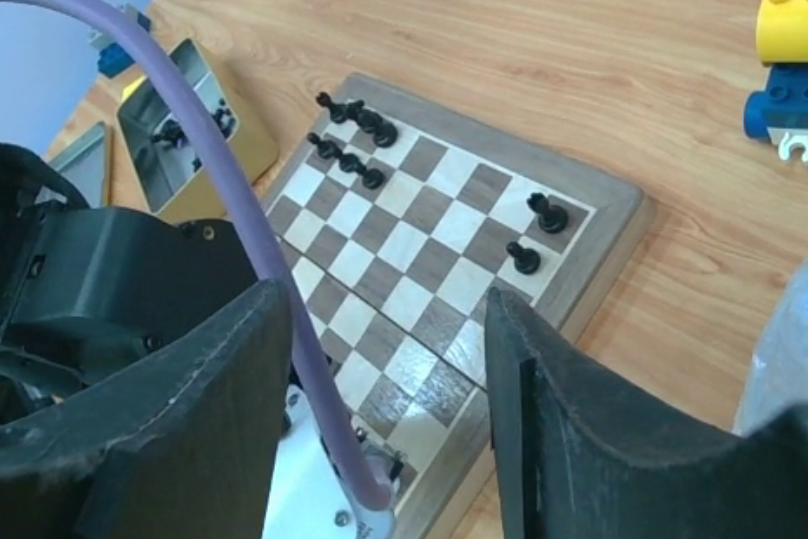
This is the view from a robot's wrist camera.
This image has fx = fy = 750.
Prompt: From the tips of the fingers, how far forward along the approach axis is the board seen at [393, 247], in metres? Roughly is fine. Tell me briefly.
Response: 0.22 m along the approach axis.

